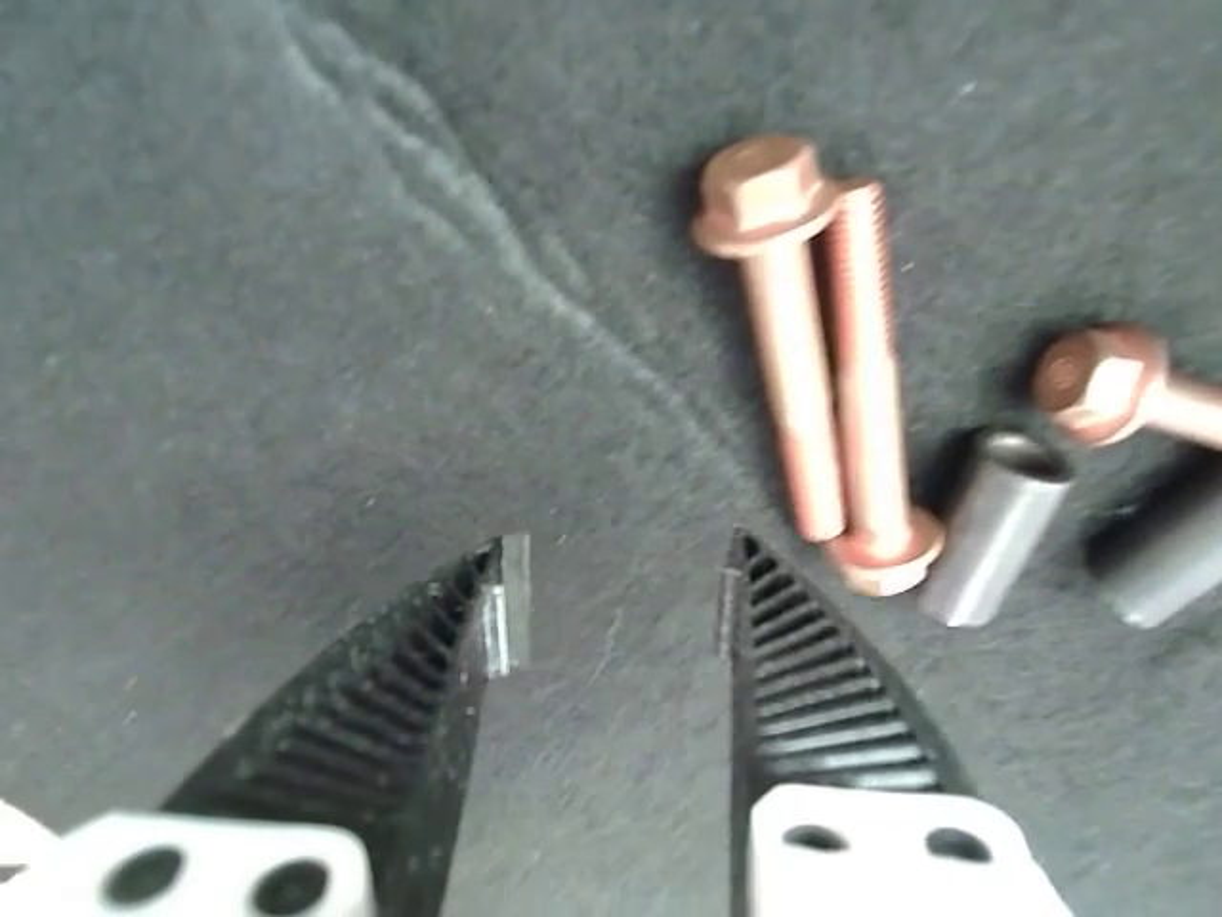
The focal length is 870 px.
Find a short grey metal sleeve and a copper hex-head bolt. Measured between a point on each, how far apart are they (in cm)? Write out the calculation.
Short grey metal sleeve: pixel (1020, 478), depth ≈ 13.6 cm
Copper hex-head bolt: pixel (1104, 381), depth ≈ 12.5 cm
Difference in the image plane ≈ 1.6 cm
Depth difference = 13.6 − 12.5 = 1.1 cm
Distance = √(difference in the image plane² + depth difference²) = √(1.6² + 1.1²) = 1.9 cm
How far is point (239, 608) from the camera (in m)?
0.177
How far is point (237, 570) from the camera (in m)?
0.172
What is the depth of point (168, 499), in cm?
16.4
